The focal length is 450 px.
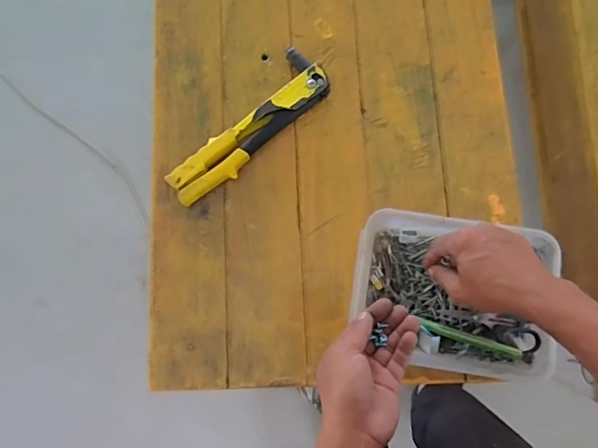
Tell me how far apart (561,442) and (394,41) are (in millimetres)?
954

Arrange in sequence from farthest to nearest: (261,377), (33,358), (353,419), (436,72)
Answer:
(33,358) > (436,72) > (261,377) > (353,419)

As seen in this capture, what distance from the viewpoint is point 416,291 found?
0.55m

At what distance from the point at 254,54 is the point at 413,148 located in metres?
0.25

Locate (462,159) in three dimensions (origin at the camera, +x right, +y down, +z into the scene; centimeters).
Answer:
(21.7, -8.6, 59.6)

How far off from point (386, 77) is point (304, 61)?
0.368 feet

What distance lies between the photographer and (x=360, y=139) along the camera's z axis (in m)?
0.60

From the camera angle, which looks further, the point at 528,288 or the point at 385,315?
the point at 385,315

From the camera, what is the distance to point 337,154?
0.60 m

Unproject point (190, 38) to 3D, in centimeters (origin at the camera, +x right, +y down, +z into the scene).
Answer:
(-15.2, -25.9, 62.7)

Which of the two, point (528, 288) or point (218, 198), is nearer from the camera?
point (528, 288)

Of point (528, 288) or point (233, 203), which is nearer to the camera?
point (528, 288)

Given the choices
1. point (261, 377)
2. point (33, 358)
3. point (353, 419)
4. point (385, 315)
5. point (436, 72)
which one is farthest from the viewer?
point (33, 358)

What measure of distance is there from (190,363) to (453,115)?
46.9 cm

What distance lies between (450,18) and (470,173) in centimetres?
22.2

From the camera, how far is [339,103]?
60.6 centimetres

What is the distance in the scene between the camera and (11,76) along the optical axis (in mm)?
1365

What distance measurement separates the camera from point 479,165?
58.7cm

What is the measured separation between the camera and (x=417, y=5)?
0.63 m

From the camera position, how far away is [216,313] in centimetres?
56.0

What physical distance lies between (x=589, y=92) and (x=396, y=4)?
11.10 inches

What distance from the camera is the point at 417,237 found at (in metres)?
0.55

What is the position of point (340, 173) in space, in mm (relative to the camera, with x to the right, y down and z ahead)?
(54, -67, 593)
